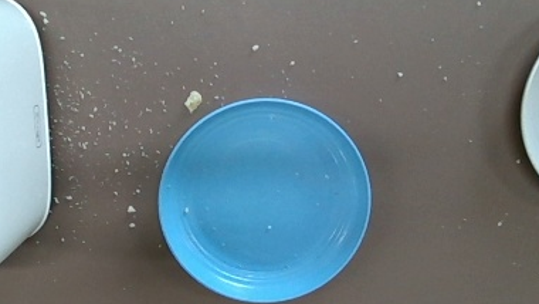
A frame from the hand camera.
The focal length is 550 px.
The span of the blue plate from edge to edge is twenty centimetres.
